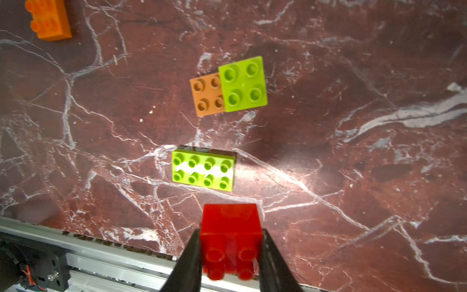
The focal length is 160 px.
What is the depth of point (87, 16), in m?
0.163
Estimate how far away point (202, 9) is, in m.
0.141
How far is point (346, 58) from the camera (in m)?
0.129
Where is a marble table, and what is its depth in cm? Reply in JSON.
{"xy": [353, 76], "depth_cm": 13.0}
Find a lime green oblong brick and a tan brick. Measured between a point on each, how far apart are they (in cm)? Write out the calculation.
Lime green oblong brick: pixel (203, 169), depth ≈ 16.1 cm
Tan brick: pixel (206, 95), depth ≈ 14.7 cm
Gap across the image ≈ 6.5 cm
Depth gap = 16.1 - 14.7 = 1.4 cm
Straight-line distance = √(gap across the image² + depth gap²) = √(6.5² + 1.4²) = 6.6 cm
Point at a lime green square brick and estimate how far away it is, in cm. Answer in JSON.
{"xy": [242, 84], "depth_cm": 12.0}
